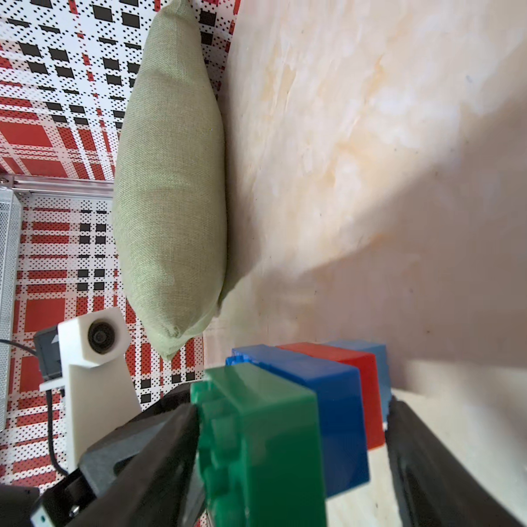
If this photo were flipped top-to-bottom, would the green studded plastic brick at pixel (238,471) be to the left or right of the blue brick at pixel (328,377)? Left
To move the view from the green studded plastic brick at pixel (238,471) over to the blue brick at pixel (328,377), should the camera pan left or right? Right
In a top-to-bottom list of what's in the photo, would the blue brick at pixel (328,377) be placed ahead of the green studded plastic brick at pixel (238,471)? Yes
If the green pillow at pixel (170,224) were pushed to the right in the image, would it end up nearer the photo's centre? Yes
